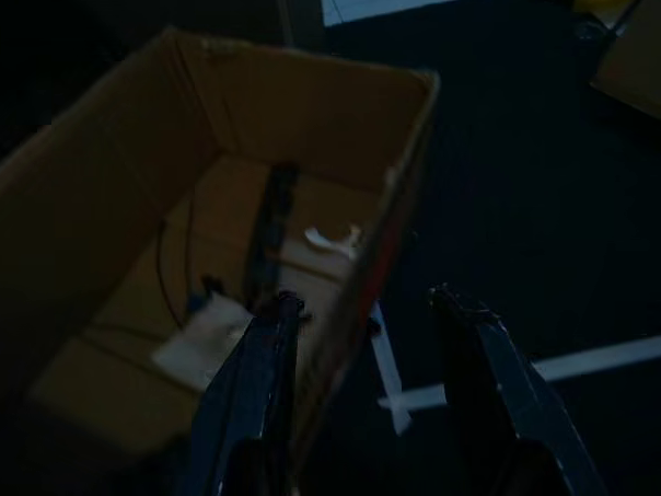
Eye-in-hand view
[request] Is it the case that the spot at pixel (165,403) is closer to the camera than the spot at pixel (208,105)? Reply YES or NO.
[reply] YES.
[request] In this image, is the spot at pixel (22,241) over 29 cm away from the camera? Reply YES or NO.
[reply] YES.
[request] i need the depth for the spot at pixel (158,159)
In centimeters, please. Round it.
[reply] 51
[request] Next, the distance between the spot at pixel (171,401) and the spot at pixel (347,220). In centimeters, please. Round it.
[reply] 26
